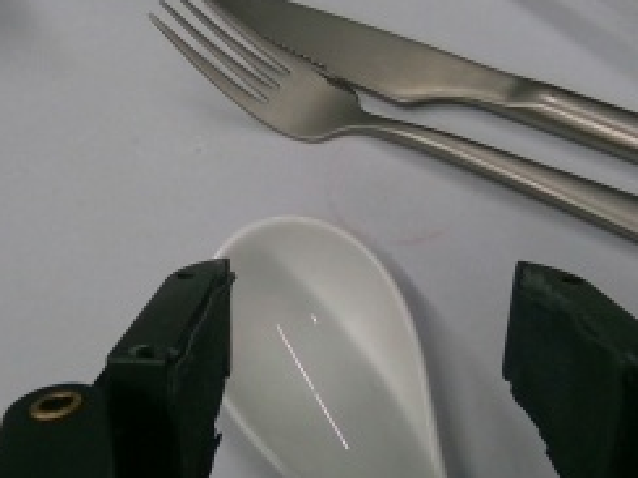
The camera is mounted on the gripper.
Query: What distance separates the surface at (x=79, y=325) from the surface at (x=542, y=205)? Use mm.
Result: 119 mm
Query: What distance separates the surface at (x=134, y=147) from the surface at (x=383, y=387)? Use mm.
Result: 113 mm
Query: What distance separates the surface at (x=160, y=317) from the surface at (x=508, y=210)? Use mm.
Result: 92 mm
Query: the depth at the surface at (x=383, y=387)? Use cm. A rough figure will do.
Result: 10 cm
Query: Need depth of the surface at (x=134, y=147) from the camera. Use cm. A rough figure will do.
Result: 17 cm
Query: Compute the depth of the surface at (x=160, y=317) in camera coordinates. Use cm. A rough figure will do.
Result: 8 cm
